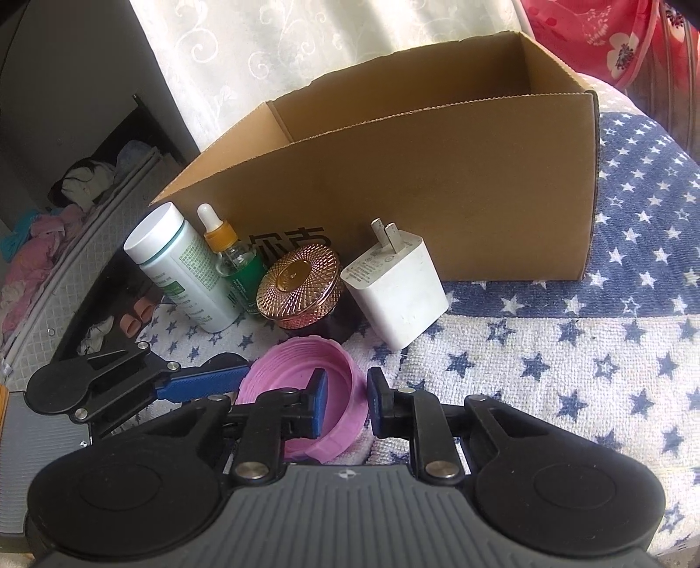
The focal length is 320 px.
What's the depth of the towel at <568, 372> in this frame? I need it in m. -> 0.126 metres
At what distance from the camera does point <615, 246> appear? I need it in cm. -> 15.5 centimetres
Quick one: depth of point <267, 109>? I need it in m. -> 0.340 metres
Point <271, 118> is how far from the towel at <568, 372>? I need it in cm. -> 39.1 centimetres
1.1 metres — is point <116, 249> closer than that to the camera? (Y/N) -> N
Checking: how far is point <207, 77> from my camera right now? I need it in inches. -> 16.6 inches
